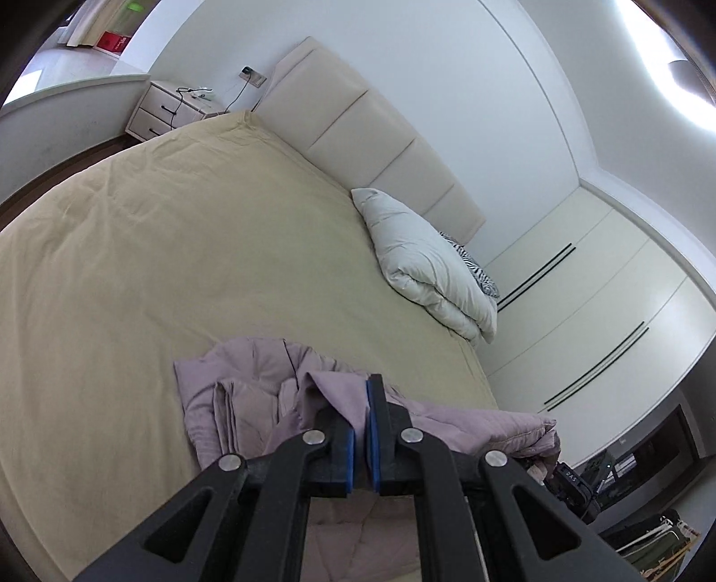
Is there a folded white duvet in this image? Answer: Yep.
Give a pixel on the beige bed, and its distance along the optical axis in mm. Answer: column 179, row 251, 362 millimetres
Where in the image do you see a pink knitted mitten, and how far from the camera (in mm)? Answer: Not found.
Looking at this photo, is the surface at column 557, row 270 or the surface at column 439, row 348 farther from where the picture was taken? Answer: The surface at column 557, row 270.
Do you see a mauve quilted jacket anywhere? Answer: Yep.
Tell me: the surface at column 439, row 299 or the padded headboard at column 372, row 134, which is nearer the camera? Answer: The surface at column 439, row 299.
